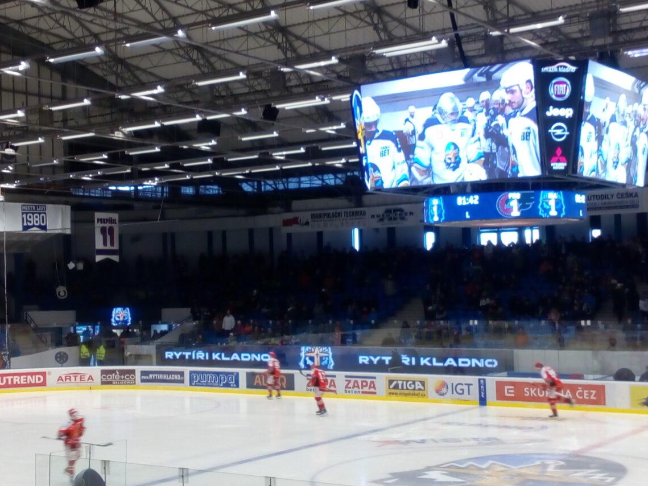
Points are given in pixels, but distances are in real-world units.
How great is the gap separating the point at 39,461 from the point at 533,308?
28.6 meters

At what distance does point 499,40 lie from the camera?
24.6 m

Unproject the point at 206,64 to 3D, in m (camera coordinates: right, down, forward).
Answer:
(-3.81, -5.79, 33.05)

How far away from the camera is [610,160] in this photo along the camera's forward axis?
18588 mm

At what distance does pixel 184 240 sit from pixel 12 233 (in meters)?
13.8

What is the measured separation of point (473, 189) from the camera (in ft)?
62.3

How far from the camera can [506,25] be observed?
20.7 m

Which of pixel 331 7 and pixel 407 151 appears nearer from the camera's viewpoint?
pixel 407 151

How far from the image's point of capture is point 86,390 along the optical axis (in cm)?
3505

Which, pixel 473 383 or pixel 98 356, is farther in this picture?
pixel 98 356

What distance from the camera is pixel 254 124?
36978 millimetres

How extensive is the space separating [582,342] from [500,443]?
261 inches

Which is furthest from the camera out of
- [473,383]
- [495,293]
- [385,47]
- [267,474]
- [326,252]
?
[326,252]

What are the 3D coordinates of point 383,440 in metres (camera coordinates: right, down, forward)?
(1.25, 4.20, 21.97)

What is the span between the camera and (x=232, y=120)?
37.7 metres

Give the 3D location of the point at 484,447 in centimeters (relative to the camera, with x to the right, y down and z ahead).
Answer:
(320, 409, 2068)

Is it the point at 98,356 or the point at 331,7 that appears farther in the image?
the point at 98,356

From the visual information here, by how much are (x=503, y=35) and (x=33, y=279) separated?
104ft

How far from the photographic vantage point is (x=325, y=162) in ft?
121

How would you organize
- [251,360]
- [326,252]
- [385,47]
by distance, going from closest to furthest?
[385,47] → [251,360] → [326,252]

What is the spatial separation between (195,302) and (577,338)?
2329 cm

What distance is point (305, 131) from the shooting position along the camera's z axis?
1229 inches

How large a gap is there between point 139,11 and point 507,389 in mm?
15033
